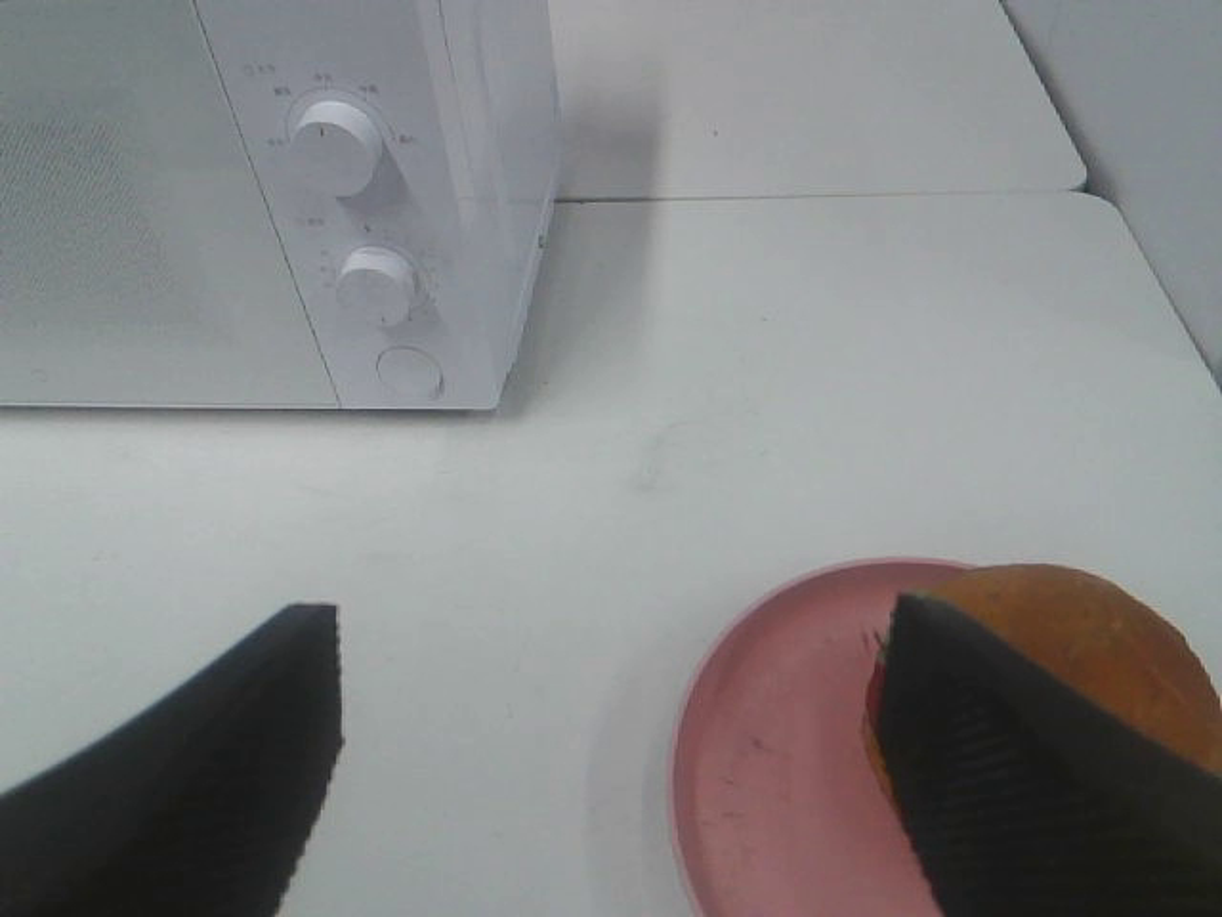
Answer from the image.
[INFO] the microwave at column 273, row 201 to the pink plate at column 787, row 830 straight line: 36 cm.
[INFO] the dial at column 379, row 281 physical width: 4 cm.
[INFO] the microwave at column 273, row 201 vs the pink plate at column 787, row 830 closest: The pink plate.
